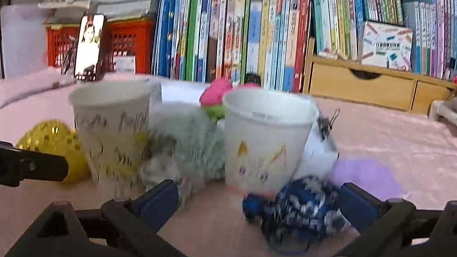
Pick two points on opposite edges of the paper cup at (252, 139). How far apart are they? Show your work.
Real span ≈ 6.1 cm
Edges: (223, 135), (303, 148)
Span in pixels = √((303 − 223)² + (148 − 135)²) = 81 px
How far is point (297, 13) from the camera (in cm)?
59.6
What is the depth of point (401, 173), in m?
0.303
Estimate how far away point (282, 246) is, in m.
0.183
